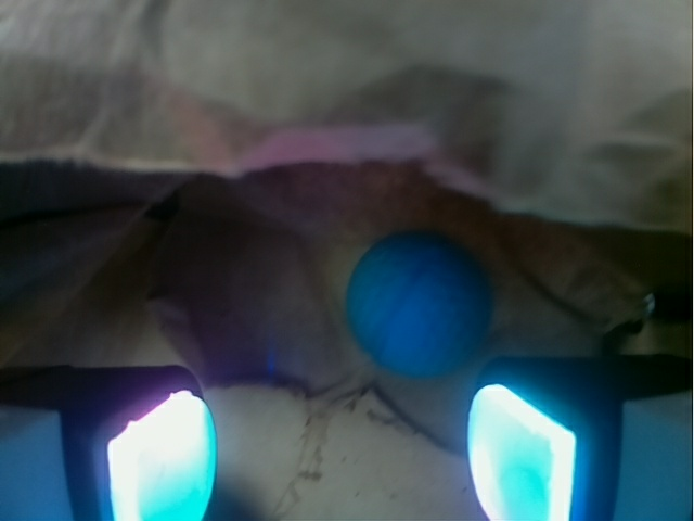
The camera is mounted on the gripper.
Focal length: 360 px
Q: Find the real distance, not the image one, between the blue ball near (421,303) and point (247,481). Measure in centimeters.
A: ~7.7 centimeters
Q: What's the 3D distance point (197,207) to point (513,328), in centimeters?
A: ~10.9 centimeters
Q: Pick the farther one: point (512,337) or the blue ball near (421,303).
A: point (512,337)
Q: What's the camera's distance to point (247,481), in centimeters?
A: ~10.7 centimeters
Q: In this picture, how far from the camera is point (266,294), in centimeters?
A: ~11.5 centimeters
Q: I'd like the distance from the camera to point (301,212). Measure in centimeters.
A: ~11.5 centimeters
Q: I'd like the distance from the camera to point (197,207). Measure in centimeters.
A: ~11.6 centimeters
